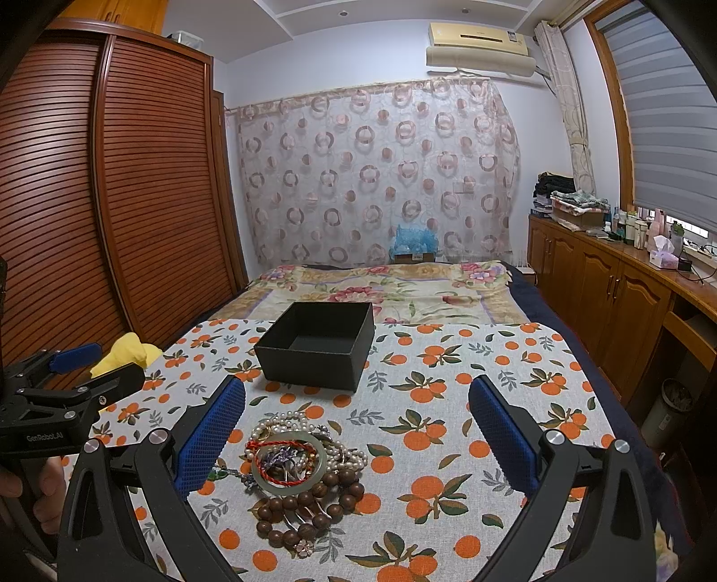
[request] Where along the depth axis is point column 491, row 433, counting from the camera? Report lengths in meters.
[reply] ~0.084 m.
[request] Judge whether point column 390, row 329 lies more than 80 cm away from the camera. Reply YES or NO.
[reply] NO.
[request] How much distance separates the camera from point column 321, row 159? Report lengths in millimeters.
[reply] ~1982 mm.
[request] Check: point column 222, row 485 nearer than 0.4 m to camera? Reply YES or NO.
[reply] YES.
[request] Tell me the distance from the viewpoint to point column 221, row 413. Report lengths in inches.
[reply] ~3.4 in.
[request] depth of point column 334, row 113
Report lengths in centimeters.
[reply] ~181.2 cm.
